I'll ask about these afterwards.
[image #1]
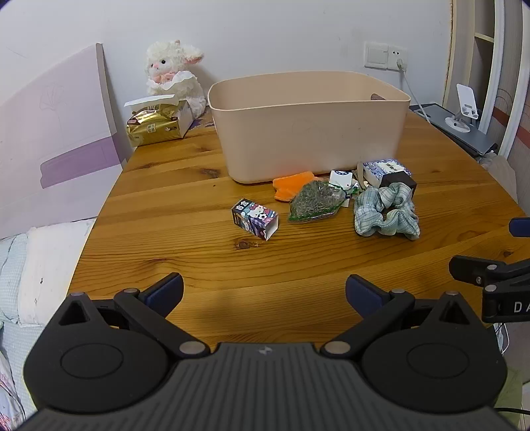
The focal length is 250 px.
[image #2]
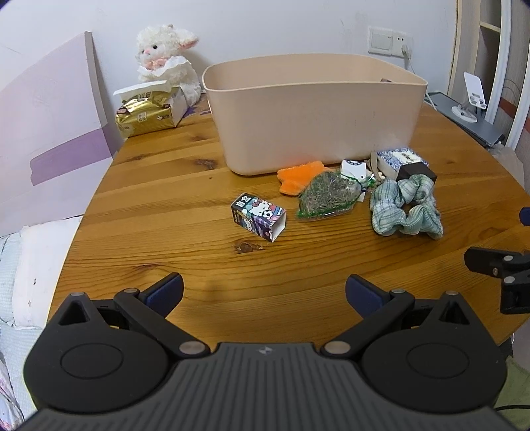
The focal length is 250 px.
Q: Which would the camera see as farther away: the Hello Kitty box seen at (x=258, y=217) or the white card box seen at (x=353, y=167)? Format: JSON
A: {"answer": "white card box"}
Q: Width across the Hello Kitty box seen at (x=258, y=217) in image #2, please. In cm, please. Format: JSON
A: {"answer_cm": 3}
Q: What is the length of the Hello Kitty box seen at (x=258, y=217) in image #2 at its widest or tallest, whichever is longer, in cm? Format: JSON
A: {"answer_cm": 6}
